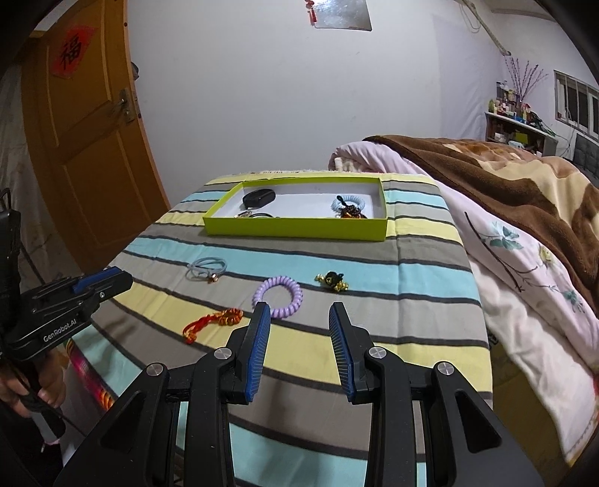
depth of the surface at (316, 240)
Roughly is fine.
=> 12 in
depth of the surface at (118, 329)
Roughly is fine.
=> 9 in
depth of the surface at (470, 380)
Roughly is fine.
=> 5 in
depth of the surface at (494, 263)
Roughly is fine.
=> 13 in
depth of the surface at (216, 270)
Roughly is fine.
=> 11 in
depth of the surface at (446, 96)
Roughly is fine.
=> 48 in
